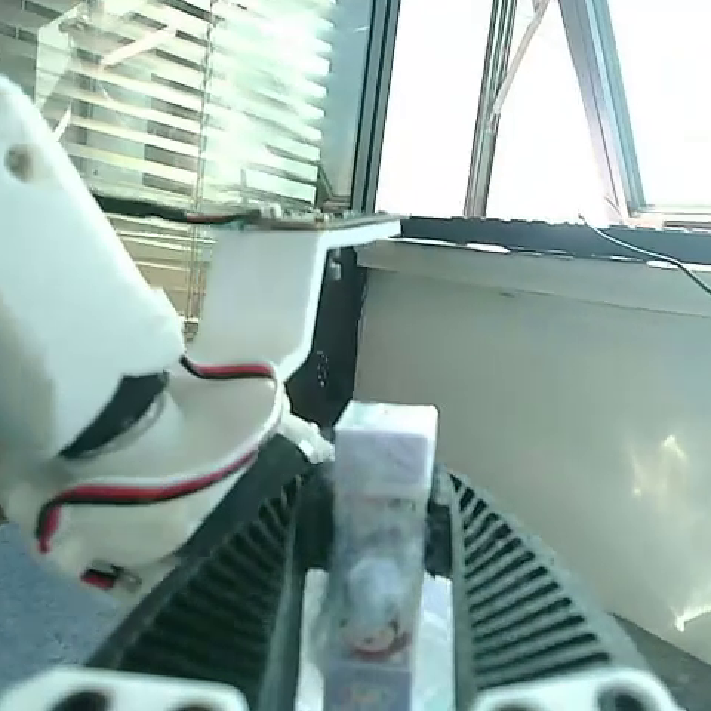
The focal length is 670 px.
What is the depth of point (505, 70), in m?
0.84
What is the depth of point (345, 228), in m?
0.18
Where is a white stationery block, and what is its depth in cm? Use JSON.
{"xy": [384, 446], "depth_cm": 11.2}
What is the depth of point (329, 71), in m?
0.72
